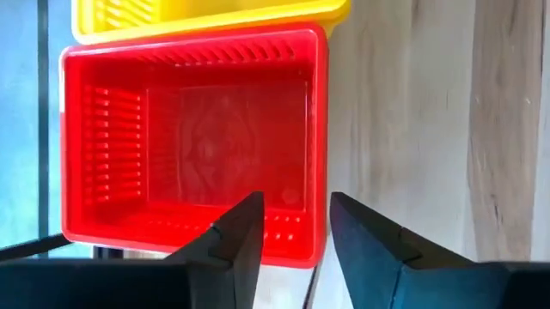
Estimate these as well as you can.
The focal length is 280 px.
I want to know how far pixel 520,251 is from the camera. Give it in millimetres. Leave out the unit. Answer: 201
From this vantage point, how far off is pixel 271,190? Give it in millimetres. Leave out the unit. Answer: 220
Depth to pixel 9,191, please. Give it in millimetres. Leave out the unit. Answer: 1278
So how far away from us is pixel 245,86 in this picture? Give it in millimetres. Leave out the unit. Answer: 226
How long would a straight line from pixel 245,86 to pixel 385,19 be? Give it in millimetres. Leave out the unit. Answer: 126
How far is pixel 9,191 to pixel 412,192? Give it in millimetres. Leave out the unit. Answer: 1718
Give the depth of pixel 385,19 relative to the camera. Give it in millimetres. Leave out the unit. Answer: 224
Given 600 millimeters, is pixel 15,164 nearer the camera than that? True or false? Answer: False.
